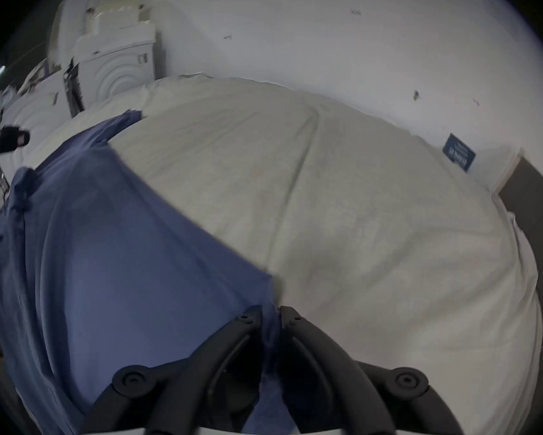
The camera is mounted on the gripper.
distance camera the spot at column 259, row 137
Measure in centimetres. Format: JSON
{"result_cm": 25.2}
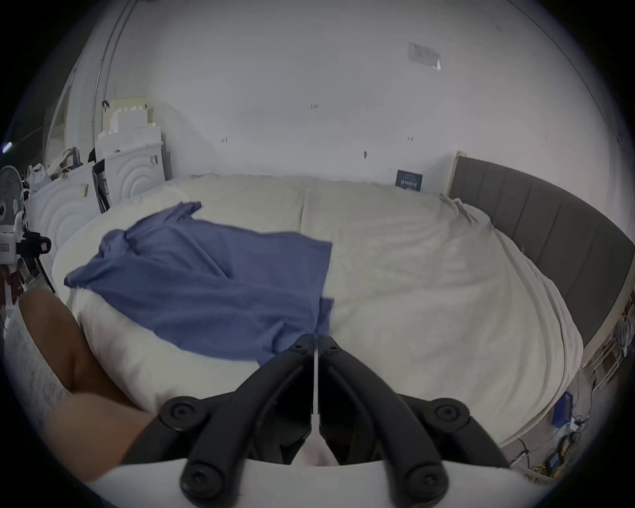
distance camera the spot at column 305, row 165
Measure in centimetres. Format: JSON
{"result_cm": 112.9}
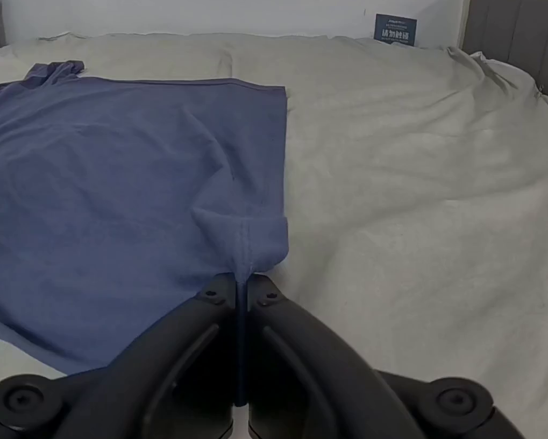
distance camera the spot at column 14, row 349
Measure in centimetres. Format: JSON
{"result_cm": 15.3}
